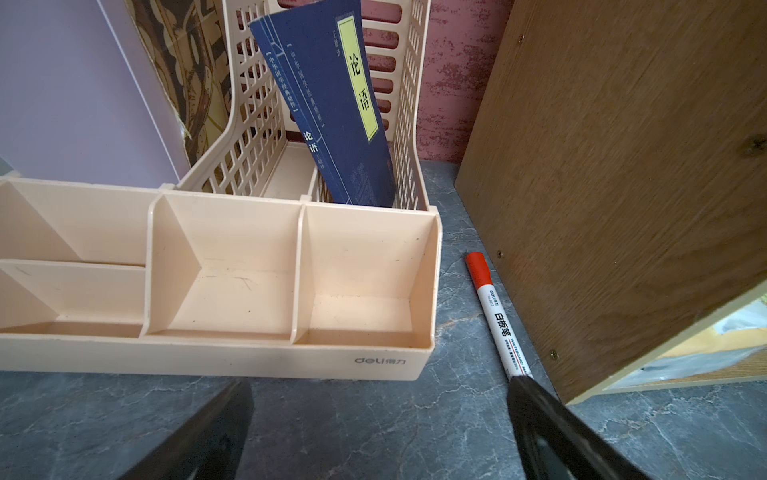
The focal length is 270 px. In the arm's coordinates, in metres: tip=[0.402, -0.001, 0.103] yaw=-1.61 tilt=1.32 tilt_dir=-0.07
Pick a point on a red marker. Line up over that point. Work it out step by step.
Red marker: at (512, 359)
Spot straight below the gripper: (362, 458)
Offset right in the picture: about 0.107 m
Offset up in the picture: about 0.054 m
Picture right, in the arm's axes = (cos(yaw), sin(yaw)) = (cos(-1.61), sin(-1.61)) = (-0.039, -0.999)
Picture up, in the arm's axes = (-sin(yaw), cos(yaw)) = (0.999, -0.039)
Move = offset right * picture right + offset up * picture up = 0.107 * (-0.039, -0.999) + 0.054 * (0.999, -0.039) = (0.050, -0.109) m
New position = tip + move = (0.402, -0.001) + (0.050, -0.109) = (0.452, -0.110) m
Length of the move = sqrt(0.050^2 + (-0.109)^2) = 0.120 m
Lined up before the move (within 0.02 m)? 0.120 >= 0.02, so no
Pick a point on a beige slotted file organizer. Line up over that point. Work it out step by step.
Beige slotted file organizer: at (259, 282)
Spot straight below the gripper: (362, 458)
Offset right in the picture: about -0.079 m
Offset up in the picture: about 0.086 m
Picture right, in the arm's axes = (cos(yaw), sin(yaw)) = (cos(-1.61), sin(-1.61)) = (-0.039, -0.999)
Picture up, in the arm's axes = (-sin(yaw), cos(yaw)) = (0.999, -0.039)
Move = offset right * picture right + offset up * picture up = -0.079 * (-0.039, -0.999) + 0.086 * (0.999, -0.039) = (0.089, 0.076) m
New position = tip + move = (0.402, -0.001) + (0.089, 0.076) = (0.491, 0.075) m
Length of the move = sqrt(0.089^2 + 0.076^2) = 0.117 m
Lined up before the move (within 0.02 m)? 0.117 >= 0.02, so no
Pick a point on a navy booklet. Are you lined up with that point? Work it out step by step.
Navy booklet: at (310, 37)
Spot straight below the gripper: (362, 458)
Offset right in the picture: about -0.055 m
Offset up in the picture: about 0.181 m
Picture right, in the arm's axes = (cos(yaw), sin(yaw)) = (cos(-1.61), sin(-1.61)) = (-0.039, -0.999)
Picture up, in the arm's axes = (-sin(yaw), cos(yaw)) = (0.999, -0.039)
Move = offset right * picture right + offset up * picture up = -0.055 * (-0.039, -0.999) + 0.181 * (0.999, -0.039) = (0.183, 0.048) m
New position = tip + move = (0.402, -0.001) + (0.183, 0.048) = (0.585, 0.047) m
Length of the move = sqrt(0.183^2 + 0.048^2) = 0.189 m
Lined up (within 0.02 m)? 0.189 >= 0.02, so no
